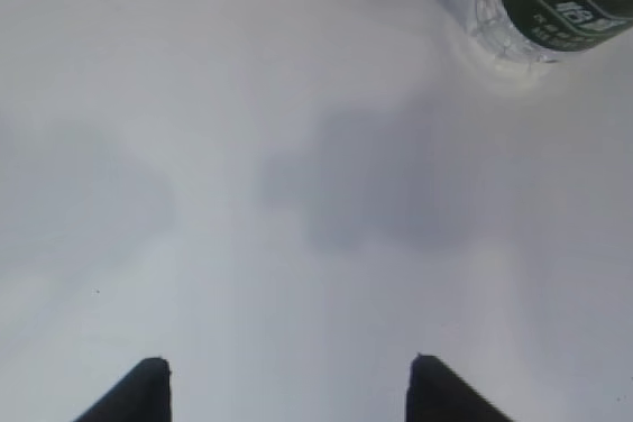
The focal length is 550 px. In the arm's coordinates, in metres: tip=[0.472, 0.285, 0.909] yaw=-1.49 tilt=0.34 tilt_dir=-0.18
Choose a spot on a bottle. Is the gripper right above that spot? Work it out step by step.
Bottle: pixel (522, 30)
Going straight down, the gripper lands at: (260, 308)
Gap right in the picture ≈ 0.105 m
Gap up in the picture ≈ 0.118 m
Picture right, in the arm's axes = (cos(yaw), sin(yaw)) = (cos(-1.49), sin(-1.49)) = (0.081, -0.997)
Picture up, in the arm's axes = (-sin(yaw), cos(yaw)) = (0.997, 0.081)
Move = gap right * picture right + gap up * picture up = 0.105 * (0.081, -0.997) + 0.118 * (0.997, 0.081) = (0.126, -0.095) m
Target = tip + move = (0.472, 0.285) + (0.126, -0.095) = (0.598, 0.190) m
Distance to move = sqrt(0.126^2 + (-0.095)^2) = 0.158 m
Lined up (within 0.02 m)? 0.158 >= 0.02, so no
